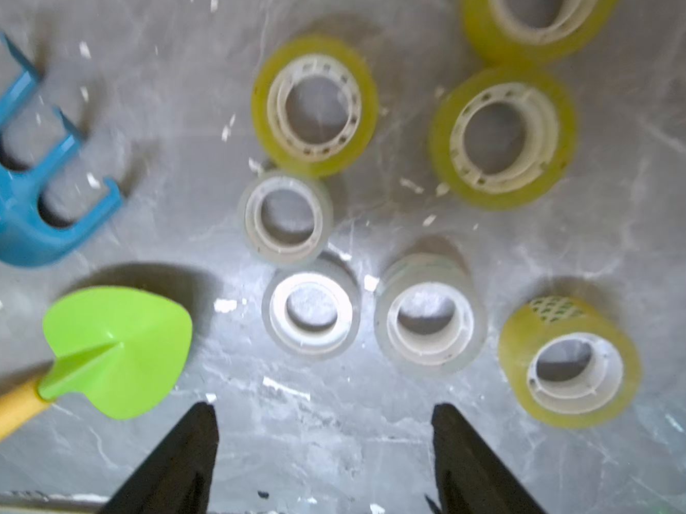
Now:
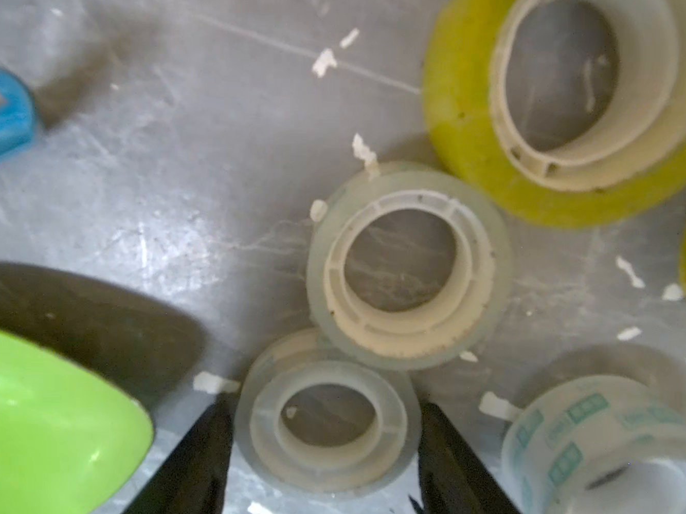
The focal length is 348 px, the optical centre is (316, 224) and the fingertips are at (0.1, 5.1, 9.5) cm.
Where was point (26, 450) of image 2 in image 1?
[146, 356]
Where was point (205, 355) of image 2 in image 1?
[216, 290]
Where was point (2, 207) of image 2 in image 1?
[116, 237]
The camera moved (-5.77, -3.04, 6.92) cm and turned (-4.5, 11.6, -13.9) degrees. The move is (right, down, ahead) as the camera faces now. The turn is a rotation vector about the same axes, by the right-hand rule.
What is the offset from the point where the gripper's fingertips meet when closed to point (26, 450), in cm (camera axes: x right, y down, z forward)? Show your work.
Same point in image 1: (146, 356)
Lens distortion: small
Without the rotation = (146, 356) rotated by (4.5, -11.6, 13.9) degrees = (25, 284)
Shift in y = 284 − 450 = -166 px
Pixels from centre = 284 − 224 = 60 px
Depth = (focal length × move down − pixels from centre × move ahead) / shift = (348 × (-3.04) − 60 × 6.92) / (-166) = (-1057.92 − 415.2) / (-166) = -1473.12 / (-166) = 8.9 cm
Right of the camera ≈ -7.5 cm
Down from the camera ≈ 5.4 cm
From the fingertips = (right, down, depth) − fingertips = (-7.5, 5.4, 8.9) − (0.1, 5.1, 9.5) = (-7.6, 0.3, -0.6) cm
If I closed now, would that point be between the fingertips? no
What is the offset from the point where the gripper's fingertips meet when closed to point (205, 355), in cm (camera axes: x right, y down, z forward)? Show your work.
Same point in image 1: (216, 290)
Lens distortion: small
Without the rotation = (216, 290) rotated by (4.5, -11.6, 13.9) degrees = (125, 230)
Shift in y = 230 − 355 = -125 px
Pixels from centre = 230 − 224 = 6 px
Depth = (focal length × move down − pixels from centre × move ahead) / shift = (348 × (-3.04) − 6 × 6.92) / (-125) = (-1057.92 − 41.52) / (-125) = -1099.44 / (-125) = 8.8 cm
Right of the camera ≈ -2.8 cm
Down from the camera ≈ 3.1 cm
From the fingertips = (right, down, depth) − fingertips = (-2.8, 3.1, 8.8) − (0.1, 5.1, 9.5) = (-2.9, -2.0, -0.7) cm
If I closed now, would that point be between the fingertips? no
